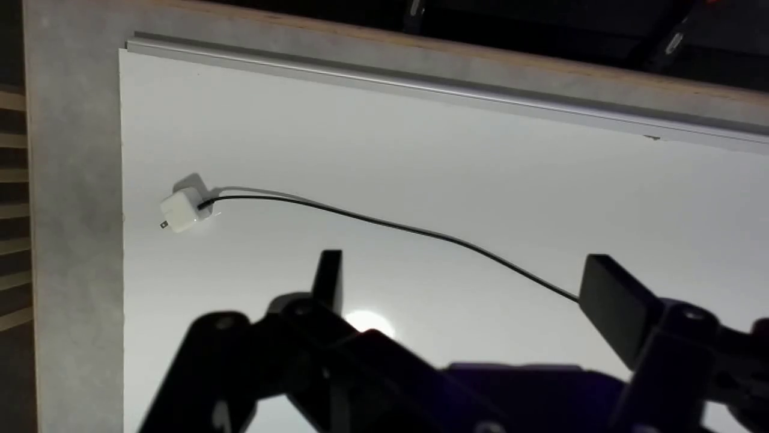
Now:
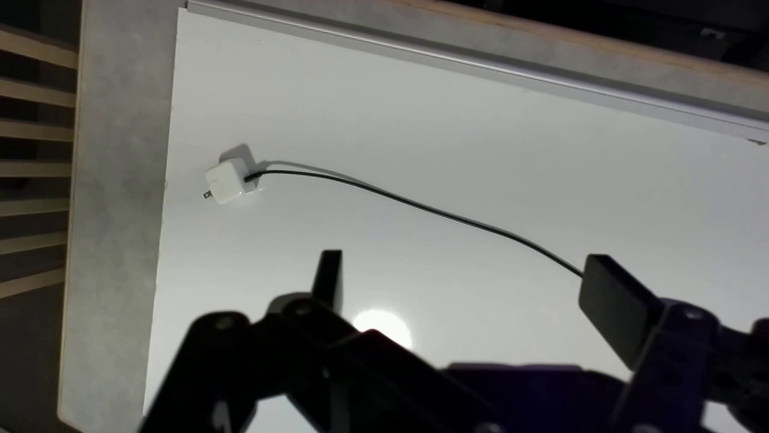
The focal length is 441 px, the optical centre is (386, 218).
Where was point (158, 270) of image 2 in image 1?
[125, 300]
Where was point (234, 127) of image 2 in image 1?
[184, 158]
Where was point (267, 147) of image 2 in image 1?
[218, 174]
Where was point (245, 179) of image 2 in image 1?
[199, 207]
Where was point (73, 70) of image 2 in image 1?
[21, 112]
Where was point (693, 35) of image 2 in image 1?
[589, 45]
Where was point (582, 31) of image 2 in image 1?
[493, 48]
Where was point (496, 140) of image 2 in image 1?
[428, 152]
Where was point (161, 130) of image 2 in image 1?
[114, 165]
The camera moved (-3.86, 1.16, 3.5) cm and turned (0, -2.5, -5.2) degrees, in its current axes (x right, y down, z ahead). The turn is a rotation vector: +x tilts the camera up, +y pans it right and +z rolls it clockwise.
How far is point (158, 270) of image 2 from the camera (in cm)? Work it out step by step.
Match in image 1: (125, 300)
Lens distortion: small
Without the rotation = (125, 300) rotated by (0, 2.5, 5.2) degrees = (144, 275)
Shift in x = 144 - 158 = -14 px
Pixels from centre = 144 - 386 = -242 px
Depth = (focal length * move right - pixels from centre * move ahead) / shift = (441 * (-3.86) - (-242) * 3.5) / (-14) = (-1702.26 - (-847)) / (-14) = -855.26 / (-14) = 61.1 cm
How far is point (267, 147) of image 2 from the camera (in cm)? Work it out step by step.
Match in image 1: (218, 174)
Lens distortion: small
Without the rotation = (218, 174) rotated by (0, 2.5, 5.2) degrees = (244, 161)
Shift in x = 244 - 267 = -23 px
Pixels from centre = 244 - 386 = -142 px
Depth = (focal length * move right - pixels from centre * move ahead) / shift = (441 * (-3.86) - (-142) * 3.5) / (-23) = (-1702.26 - (-497)) / (-23) = -1205.26 / (-23) = 52.4 cm
